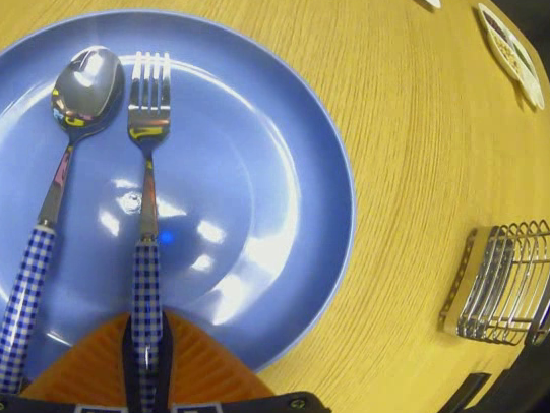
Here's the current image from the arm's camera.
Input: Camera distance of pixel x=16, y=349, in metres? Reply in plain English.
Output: The range from the camera to pixel x=16, y=349 is 0.088 metres.
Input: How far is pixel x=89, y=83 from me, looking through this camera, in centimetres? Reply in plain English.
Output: Pixel x=89, y=83 is at a depth of 12.7 centimetres.
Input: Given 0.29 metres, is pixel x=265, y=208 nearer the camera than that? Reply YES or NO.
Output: YES
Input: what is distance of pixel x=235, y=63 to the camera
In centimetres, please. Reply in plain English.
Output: Pixel x=235, y=63 is at a depth of 16.5 centimetres.
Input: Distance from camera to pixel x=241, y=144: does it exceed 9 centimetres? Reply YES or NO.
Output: YES
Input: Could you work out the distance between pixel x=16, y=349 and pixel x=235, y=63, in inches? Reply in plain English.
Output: Between pixel x=16, y=349 and pixel x=235, y=63, the distance is 7.4 inches.
